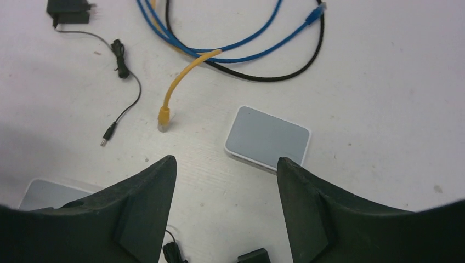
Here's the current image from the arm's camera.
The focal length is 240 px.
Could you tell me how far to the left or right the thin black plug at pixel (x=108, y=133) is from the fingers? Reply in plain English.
The TCP must translate sideways to align with the thin black plug at pixel (x=108, y=133), by 0.161 m left.
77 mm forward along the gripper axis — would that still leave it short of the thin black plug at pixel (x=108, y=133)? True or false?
True.
